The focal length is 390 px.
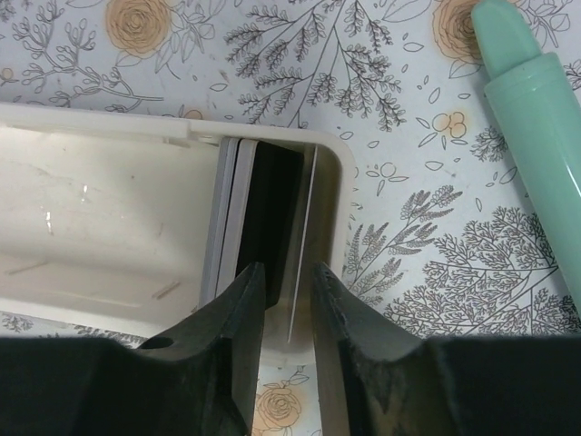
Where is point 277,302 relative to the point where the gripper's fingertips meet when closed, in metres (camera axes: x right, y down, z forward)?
(-0.005, 0.023, 0.047)

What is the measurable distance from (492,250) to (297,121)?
0.127 m

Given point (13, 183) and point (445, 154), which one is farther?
point (13, 183)

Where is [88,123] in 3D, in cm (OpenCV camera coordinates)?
(-8.8, -4.1, 17.1)

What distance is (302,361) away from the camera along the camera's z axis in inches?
6.65

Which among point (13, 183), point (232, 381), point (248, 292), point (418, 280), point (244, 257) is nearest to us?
point (232, 381)

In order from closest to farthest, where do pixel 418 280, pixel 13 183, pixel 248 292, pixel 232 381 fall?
pixel 232 381
pixel 248 292
pixel 418 280
pixel 13 183

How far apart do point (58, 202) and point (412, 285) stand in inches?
8.49

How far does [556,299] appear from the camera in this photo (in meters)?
0.209

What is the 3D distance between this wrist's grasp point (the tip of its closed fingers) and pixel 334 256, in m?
0.024

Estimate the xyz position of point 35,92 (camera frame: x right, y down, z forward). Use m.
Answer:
(-0.154, -0.076, 0.235)

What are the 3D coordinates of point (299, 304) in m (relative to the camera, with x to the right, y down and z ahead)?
(0.004, 0.042, 0.190)

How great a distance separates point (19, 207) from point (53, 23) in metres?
0.113

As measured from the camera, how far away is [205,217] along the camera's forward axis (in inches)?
8.89

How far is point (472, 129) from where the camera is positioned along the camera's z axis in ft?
0.675

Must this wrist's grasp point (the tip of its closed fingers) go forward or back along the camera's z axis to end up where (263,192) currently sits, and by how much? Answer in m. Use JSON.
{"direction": "forward", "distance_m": 0.027}

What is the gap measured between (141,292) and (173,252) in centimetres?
3.1

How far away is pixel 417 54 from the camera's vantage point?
0.206m

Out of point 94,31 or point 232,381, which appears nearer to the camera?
point 232,381

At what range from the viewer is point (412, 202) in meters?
0.213

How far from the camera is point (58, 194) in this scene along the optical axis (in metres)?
0.237

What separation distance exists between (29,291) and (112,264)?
50mm

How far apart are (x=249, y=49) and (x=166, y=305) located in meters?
0.144

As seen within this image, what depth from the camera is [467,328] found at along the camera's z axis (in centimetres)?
21.7

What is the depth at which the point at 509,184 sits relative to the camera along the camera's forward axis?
0.206 metres

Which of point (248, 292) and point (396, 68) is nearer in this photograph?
point (248, 292)

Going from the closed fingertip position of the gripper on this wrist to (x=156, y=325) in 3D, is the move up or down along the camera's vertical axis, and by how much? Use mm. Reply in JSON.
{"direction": "down", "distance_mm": 28}
